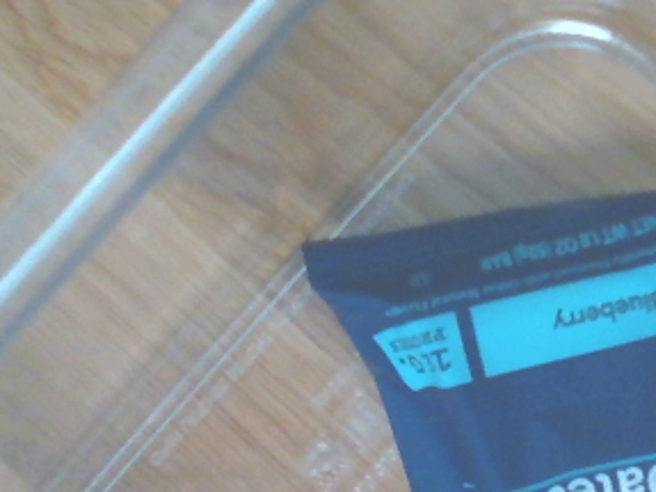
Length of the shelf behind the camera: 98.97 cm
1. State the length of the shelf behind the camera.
98.97 cm
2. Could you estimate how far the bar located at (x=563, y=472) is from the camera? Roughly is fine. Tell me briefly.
Depth: 22 centimeters.
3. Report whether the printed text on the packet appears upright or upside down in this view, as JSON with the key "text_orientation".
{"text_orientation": "upside down"}
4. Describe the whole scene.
A dark blue bar wrapper with light blue label panels enters from the right side, its printing upside down. It lies with a clear plastic container whose edges run diagonally across the view. Beneath them is a light brown wood-grain surface.
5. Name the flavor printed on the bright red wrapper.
The wrapper is dark blue, not red; it says Blueberry.
